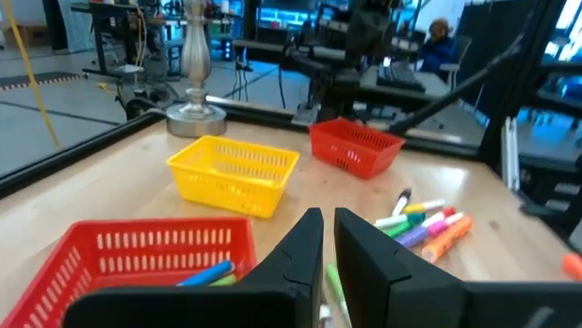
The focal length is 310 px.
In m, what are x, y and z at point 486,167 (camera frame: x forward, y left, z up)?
(0.639, -0.417, -0.007)

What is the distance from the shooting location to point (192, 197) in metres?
0.409

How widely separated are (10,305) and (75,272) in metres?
0.058

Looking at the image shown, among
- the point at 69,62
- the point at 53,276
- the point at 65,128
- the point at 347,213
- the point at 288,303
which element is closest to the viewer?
the point at 288,303

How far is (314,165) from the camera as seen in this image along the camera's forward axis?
1.825 feet

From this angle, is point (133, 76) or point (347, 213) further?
point (133, 76)

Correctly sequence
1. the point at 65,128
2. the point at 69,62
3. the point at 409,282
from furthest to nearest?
the point at 69,62, the point at 65,128, the point at 409,282

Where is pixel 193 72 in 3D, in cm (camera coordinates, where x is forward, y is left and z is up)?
(59.6, 18.9, 17.9)

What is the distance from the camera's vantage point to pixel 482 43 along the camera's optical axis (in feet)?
11.567

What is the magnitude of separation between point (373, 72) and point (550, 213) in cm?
81.5

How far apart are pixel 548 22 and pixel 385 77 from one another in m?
0.498

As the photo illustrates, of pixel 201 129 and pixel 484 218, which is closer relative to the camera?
pixel 484 218

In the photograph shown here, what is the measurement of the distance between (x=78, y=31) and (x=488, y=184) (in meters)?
5.235

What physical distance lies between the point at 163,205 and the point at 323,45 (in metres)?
0.360

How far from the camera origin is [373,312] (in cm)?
6.7

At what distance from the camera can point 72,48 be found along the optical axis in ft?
13.930

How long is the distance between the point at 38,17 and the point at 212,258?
5407mm

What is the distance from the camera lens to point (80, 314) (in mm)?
37

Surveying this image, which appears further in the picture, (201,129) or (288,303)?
(201,129)

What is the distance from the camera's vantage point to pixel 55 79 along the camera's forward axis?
3.615 m

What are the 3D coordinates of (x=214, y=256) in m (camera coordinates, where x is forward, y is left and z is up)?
(0.300, 0.075, -0.091)

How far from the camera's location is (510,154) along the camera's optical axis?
584 mm

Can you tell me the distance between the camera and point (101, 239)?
268mm
